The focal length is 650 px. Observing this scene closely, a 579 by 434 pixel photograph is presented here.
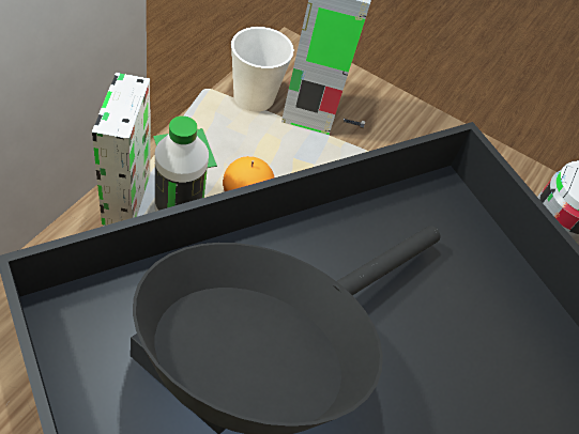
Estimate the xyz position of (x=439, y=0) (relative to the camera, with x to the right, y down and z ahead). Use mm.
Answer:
(599, -872, 2680)

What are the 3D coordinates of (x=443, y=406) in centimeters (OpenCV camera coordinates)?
(16.0, 19.9, 70.0)

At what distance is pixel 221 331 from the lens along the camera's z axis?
64.6 cm

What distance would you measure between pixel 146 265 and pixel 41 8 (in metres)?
0.491

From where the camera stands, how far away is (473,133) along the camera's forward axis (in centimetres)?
85.4

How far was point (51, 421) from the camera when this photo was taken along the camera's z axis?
54.8cm

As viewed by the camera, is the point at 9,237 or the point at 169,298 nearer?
the point at 169,298

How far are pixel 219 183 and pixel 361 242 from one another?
192 mm

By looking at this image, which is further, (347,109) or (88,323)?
(347,109)

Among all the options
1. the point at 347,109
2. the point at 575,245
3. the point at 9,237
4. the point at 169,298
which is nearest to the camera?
the point at 169,298

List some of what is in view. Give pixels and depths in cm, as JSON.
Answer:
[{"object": "cup", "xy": [256, 79], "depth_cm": 85.8}, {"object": "box", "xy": [122, 148], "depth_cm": 65.0}, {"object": "bottle", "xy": [180, 165], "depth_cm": 69.7}]

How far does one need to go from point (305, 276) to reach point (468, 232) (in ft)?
0.828

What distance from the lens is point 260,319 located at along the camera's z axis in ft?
2.228

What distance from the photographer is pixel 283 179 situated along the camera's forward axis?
754mm

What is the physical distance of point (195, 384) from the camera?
0.580m

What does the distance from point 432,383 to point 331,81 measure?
38.5cm

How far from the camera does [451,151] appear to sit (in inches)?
34.64

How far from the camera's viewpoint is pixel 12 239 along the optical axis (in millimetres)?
1237
